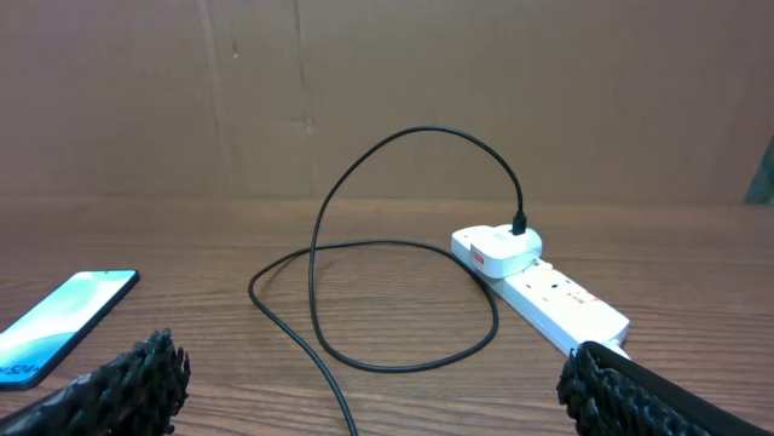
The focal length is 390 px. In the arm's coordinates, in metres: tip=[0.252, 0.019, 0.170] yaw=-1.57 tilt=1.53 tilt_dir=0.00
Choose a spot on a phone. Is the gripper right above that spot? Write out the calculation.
Phone: at (44, 334)
Where the gripper would land: below the picture
Error right in the picture ≈ -0.317 m
Error up in the picture ≈ 0.199 m
Picture right, in the arm's axes = (cos(yaw), sin(yaw)) = (cos(-1.57), sin(-1.57)) = (0.001, -1.000)
Picture up, in the arm's axes = (-sin(yaw), cos(yaw)) = (1.000, 0.001)
Move = error right * picture right + error up * picture up = -0.317 * (0.001, -1.000) + 0.199 * (1.000, 0.001) = (0.199, 0.317) m
Target = tip + move = (0.252, 0.019) + (0.199, 0.317) = (0.451, 0.336) m
Length of the move = sqrt(0.199^2 + 0.317^2) = 0.374 m
Lined up (within 0.02 m)? 0.374 >= 0.02, so no
